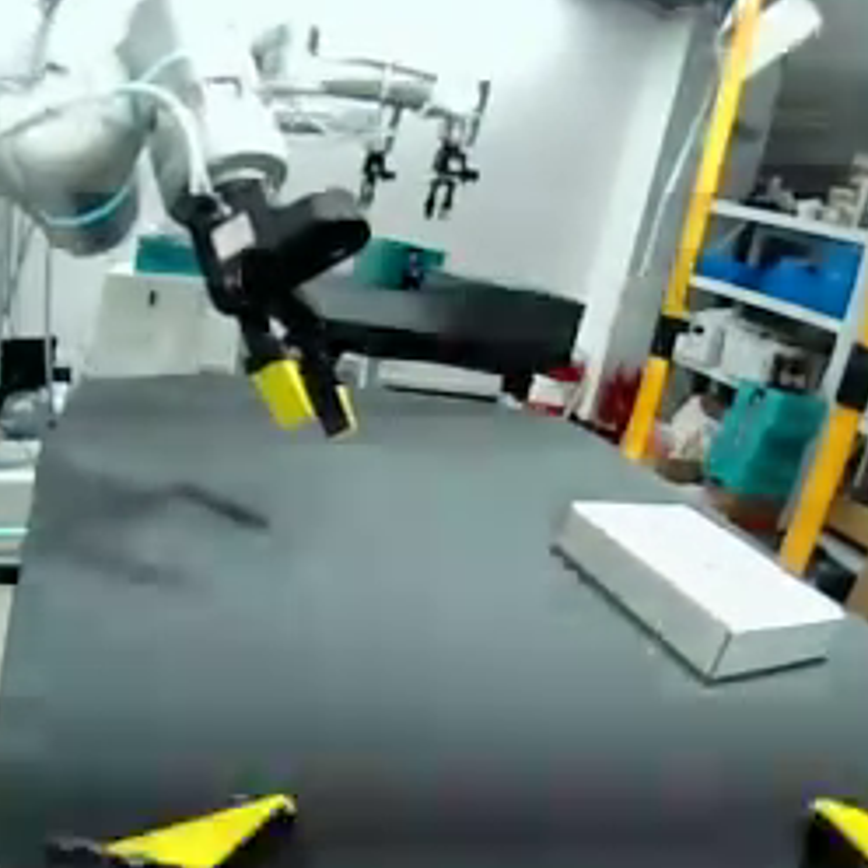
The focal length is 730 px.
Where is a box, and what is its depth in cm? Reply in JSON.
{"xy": [701, 586], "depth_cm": 52.8}
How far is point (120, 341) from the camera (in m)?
2.594
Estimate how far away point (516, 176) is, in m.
3.316
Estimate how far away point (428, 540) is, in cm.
58.5
